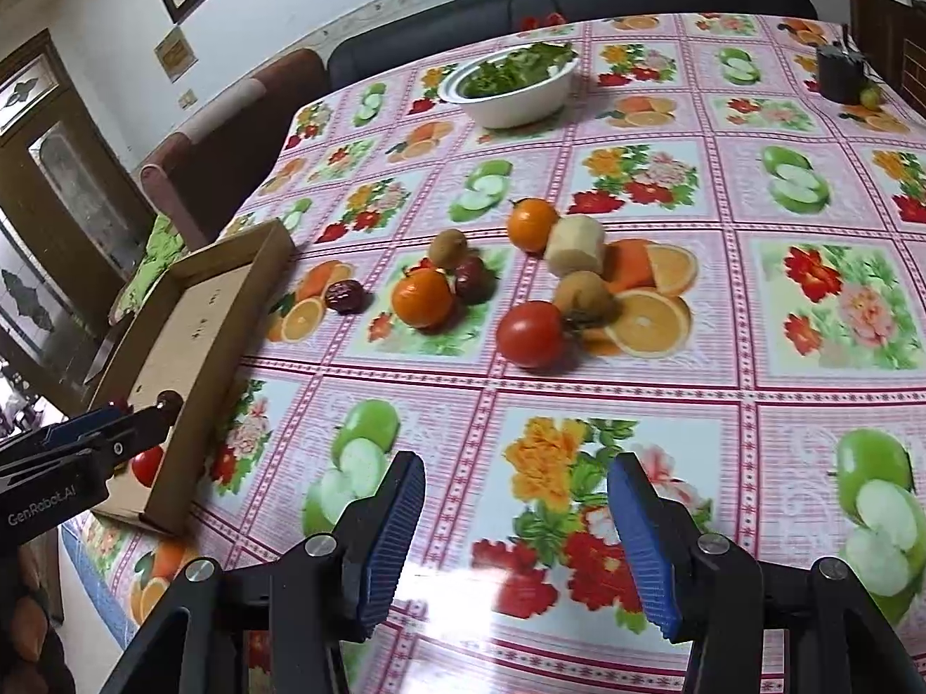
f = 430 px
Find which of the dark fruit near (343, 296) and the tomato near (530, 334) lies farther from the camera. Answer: the dark fruit
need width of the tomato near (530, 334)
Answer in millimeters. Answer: 32 millimetres
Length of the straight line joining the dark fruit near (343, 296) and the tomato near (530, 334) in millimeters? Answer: 150 millimetres
